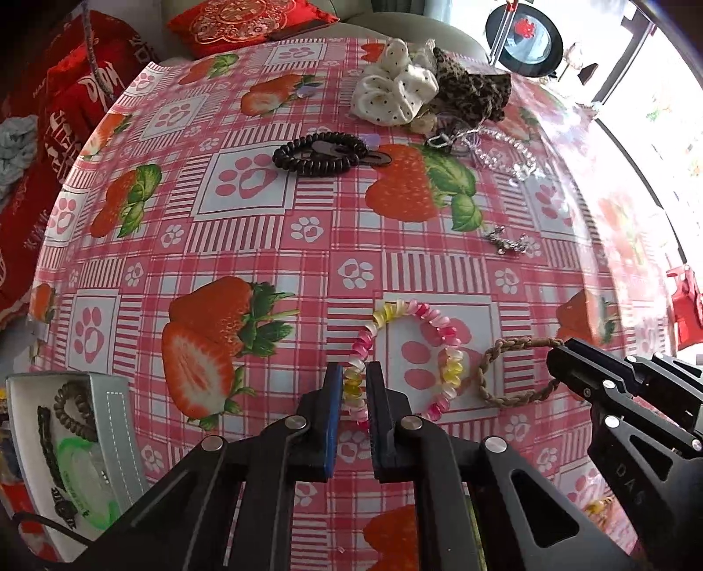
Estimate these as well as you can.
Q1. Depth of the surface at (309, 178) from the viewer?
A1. 17.1 centimetres.

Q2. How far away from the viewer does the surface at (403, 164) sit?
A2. 17.9 centimetres.

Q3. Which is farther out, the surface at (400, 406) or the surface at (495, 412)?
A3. The surface at (495, 412).

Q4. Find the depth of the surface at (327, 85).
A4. 21.1 centimetres.

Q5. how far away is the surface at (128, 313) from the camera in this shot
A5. 13.9 centimetres.

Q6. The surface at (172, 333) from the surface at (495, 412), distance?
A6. 19.9 centimetres.

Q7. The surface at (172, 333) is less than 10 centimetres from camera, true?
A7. No.

